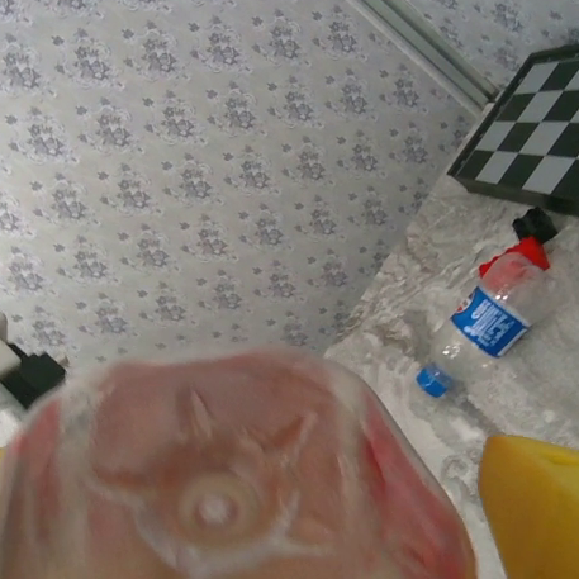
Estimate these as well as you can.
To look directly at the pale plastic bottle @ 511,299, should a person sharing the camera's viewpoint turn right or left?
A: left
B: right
B: right

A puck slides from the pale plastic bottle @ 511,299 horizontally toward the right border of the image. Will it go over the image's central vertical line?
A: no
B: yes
A: no

